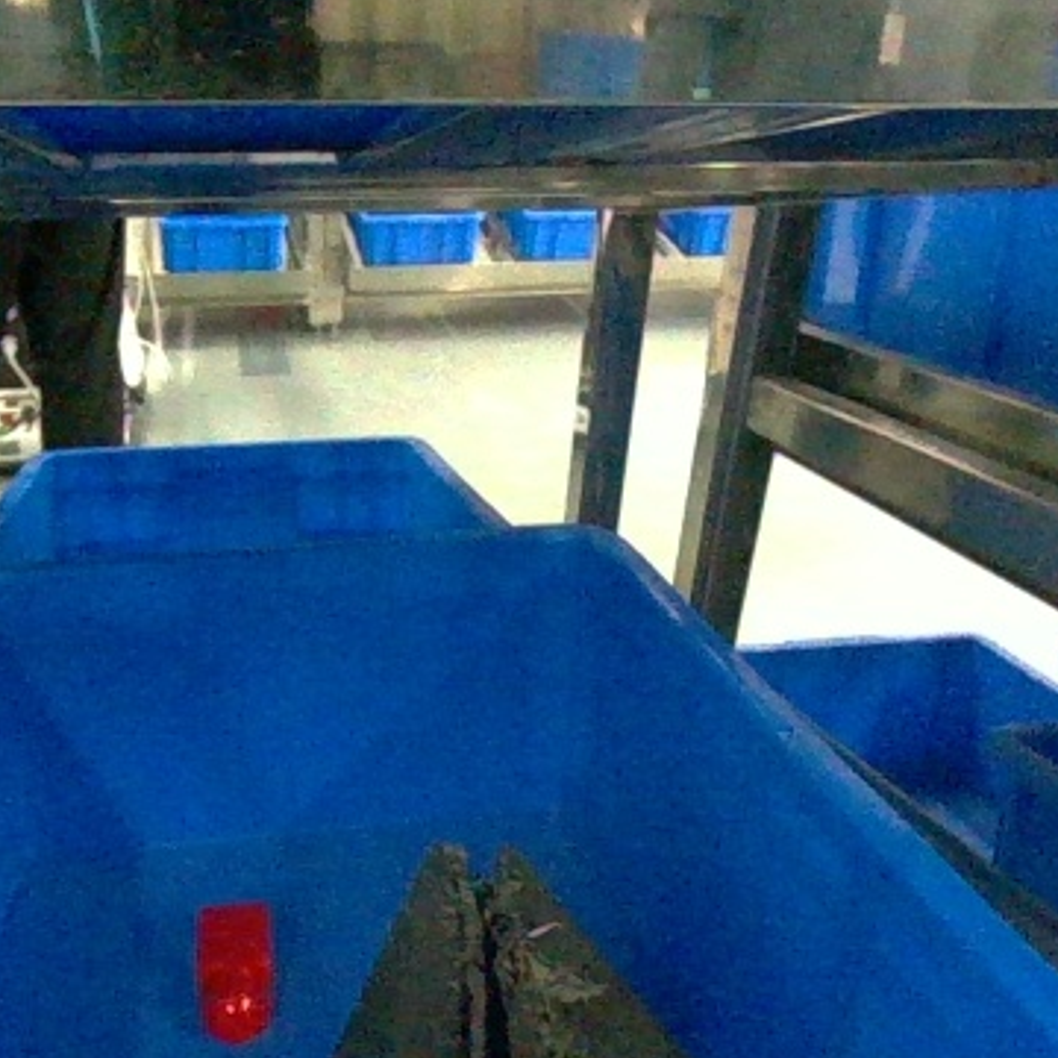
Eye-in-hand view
Edge to edge, the red block spans 3.2 cm.
The maximum extent of the red block is roughly 6.3 cm.
The blue box has a depth from the camera of 37.9 cm.
